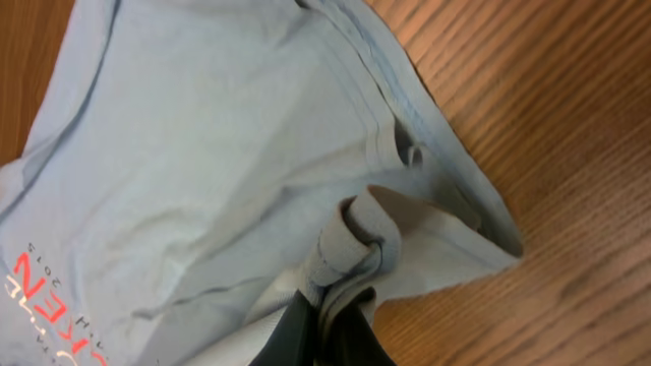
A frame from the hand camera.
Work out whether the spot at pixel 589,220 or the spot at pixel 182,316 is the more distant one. the spot at pixel 182,316
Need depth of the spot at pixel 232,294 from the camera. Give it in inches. 9.9 inches
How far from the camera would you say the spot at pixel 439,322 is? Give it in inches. 7.4 inches
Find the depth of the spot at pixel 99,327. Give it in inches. 13.9 inches
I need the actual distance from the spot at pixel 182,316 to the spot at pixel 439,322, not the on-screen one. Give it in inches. 8.5 inches
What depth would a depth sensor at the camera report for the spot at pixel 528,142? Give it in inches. 5.8 inches
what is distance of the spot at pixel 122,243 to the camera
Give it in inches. 11.5 inches
